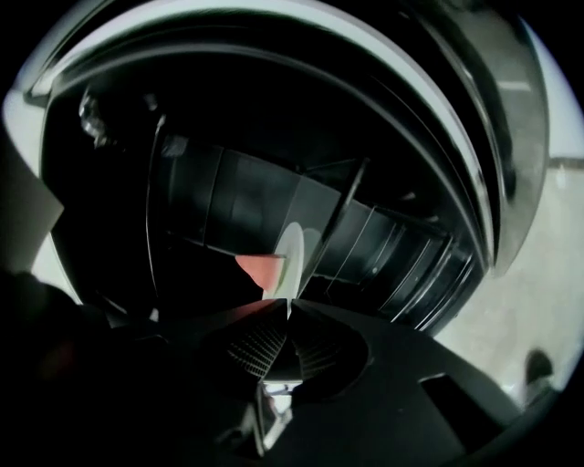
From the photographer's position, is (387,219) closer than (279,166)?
No

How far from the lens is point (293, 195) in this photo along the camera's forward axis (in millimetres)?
353

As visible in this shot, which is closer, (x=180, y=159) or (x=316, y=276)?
(x=180, y=159)

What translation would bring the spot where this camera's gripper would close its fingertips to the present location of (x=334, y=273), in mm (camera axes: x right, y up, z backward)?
(158, -88, -348)

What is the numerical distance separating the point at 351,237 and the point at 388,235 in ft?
0.553

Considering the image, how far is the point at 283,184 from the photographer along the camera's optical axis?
34.3cm

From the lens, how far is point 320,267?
43.9 cm

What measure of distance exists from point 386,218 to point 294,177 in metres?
0.347

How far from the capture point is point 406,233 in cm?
40.4

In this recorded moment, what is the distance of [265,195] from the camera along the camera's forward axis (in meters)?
0.349

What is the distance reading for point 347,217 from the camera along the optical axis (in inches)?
15.47

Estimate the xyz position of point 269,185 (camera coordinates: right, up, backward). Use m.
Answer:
(-0.054, 0.120, -0.341)

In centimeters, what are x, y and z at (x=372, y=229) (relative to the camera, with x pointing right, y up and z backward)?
(27.7, 1.1, -42.7)

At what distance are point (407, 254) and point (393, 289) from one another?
128 mm

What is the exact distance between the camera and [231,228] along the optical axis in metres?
0.368

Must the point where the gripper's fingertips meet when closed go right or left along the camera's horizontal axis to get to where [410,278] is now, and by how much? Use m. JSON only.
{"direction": "right", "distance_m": 0.396}

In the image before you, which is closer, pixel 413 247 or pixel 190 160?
pixel 190 160

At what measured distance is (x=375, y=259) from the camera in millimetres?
475

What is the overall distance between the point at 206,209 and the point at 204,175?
9.0 centimetres

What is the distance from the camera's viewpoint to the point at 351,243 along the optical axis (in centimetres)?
42.7

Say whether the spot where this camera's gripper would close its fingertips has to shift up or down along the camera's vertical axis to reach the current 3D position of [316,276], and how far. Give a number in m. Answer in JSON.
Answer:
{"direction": "down", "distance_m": 0.096}

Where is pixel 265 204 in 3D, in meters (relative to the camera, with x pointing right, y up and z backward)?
(-0.068, 0.073, -0.357)

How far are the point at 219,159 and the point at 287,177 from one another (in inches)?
7.09

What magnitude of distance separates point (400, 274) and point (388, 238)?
13.6 cm

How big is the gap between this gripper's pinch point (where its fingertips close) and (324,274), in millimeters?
375
